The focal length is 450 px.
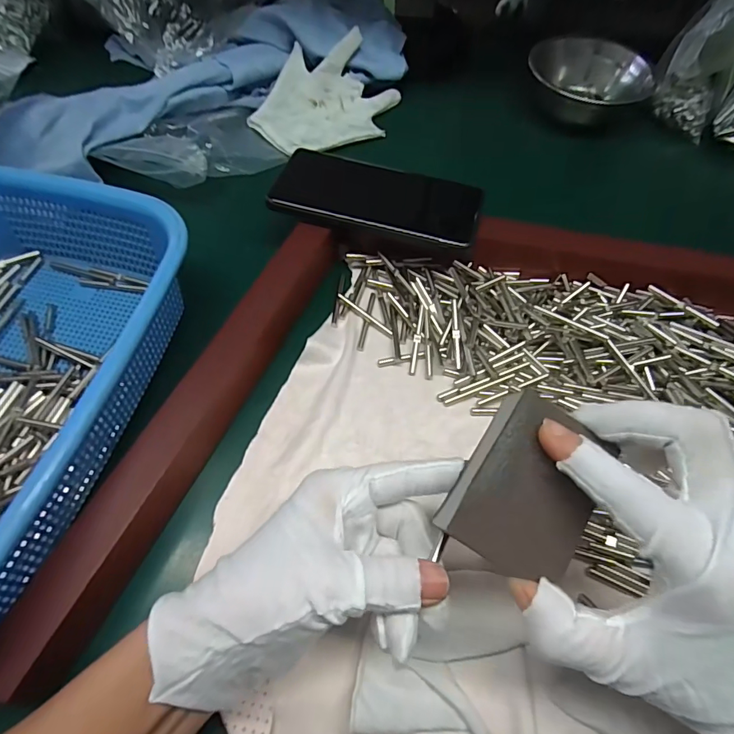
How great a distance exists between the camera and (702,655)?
0.491ft

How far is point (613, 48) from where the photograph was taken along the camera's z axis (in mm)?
466

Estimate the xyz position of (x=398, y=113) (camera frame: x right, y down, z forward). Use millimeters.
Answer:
(34, -273, 485)

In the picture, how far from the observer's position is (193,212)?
0.438 meters

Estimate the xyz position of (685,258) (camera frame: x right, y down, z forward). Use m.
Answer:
(0.252, -0.086, 0.356)

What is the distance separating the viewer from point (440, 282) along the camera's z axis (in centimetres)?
35.4

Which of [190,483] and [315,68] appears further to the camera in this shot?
[315,68]

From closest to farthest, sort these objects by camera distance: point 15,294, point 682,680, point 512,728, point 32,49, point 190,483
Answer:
point 682,680
point 512,728
point 190,483
point 15,294
point 32,49

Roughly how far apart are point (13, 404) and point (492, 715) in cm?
32.7

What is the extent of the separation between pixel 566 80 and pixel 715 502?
498mm

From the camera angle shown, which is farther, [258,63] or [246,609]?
[258,63]

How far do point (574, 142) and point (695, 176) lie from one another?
0.132m

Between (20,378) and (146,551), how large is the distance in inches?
5.79

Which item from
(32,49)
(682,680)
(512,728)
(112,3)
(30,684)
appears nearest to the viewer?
(682,680)

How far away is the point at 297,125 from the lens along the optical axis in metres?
0.460

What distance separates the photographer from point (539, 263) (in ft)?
1.177

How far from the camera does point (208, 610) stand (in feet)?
0.587

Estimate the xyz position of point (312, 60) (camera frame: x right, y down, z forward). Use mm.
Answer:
(-55, -312, 459)

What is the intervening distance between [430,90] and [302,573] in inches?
21.38

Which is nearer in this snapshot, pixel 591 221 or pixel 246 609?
pixel 246 609

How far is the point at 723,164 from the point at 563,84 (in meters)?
0.186

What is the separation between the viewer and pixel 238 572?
0.185 metres

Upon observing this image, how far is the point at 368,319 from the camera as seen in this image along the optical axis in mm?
342
